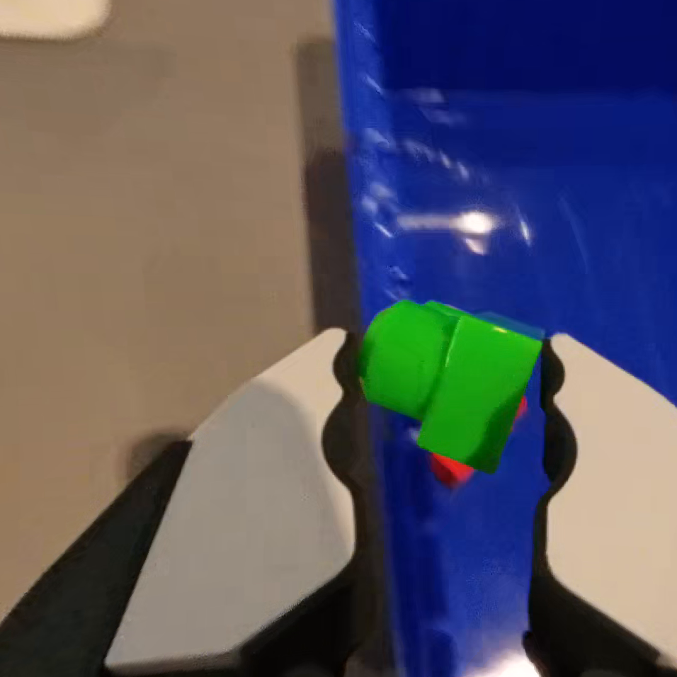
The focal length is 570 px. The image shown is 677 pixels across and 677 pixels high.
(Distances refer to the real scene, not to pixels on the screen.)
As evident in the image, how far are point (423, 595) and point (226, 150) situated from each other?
290 millimetres

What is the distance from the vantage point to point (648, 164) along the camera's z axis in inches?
14.18

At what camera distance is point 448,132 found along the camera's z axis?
0.37 meters

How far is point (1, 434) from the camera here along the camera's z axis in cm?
30.4

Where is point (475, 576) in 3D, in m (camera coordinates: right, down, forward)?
(0.068, 0.115, 0.259)

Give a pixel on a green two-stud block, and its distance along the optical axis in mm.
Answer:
(452, 382), 121 mm

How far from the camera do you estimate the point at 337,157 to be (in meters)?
0.37

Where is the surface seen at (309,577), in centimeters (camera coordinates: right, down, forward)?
(-0.3, 3.0, 7.0)

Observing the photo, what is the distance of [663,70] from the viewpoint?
1.194 feet

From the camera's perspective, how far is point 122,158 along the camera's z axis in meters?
0.37

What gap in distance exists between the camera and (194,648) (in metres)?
0.06

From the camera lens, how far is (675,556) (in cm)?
6.3

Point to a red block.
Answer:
(448,470)
